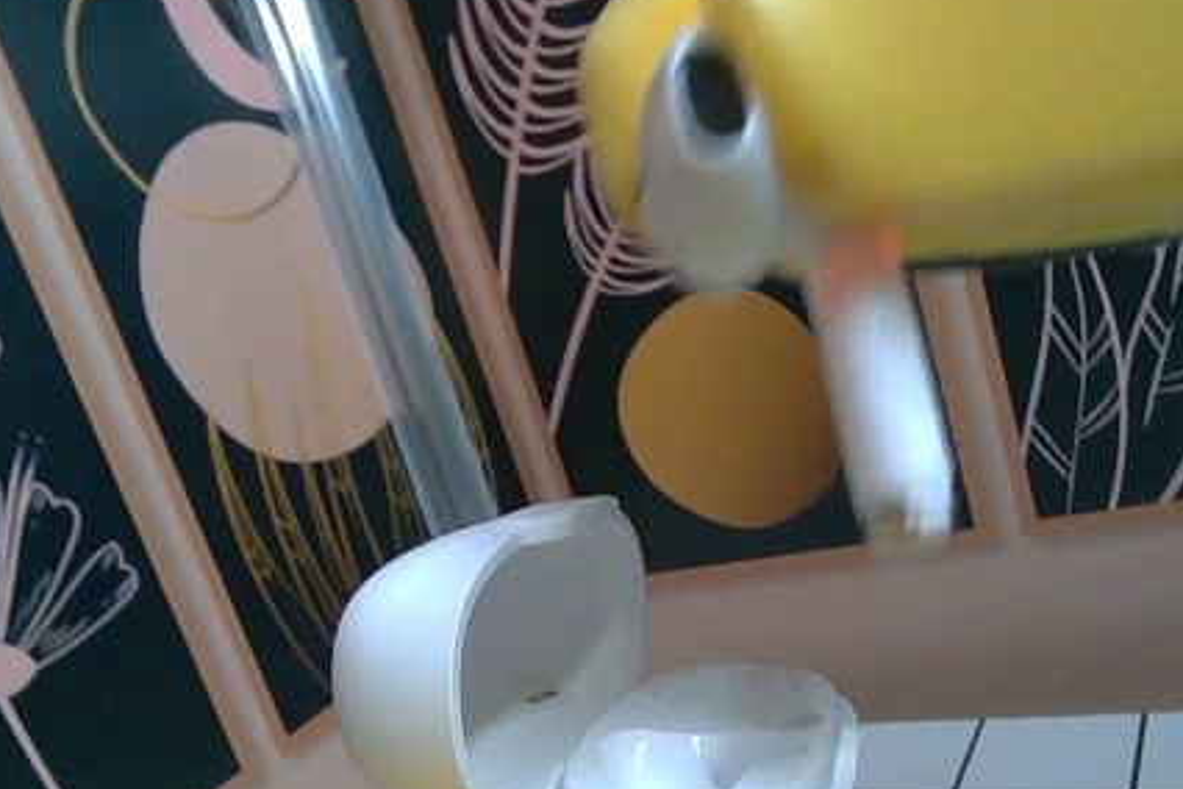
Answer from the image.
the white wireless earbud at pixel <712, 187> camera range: 0.06 metres
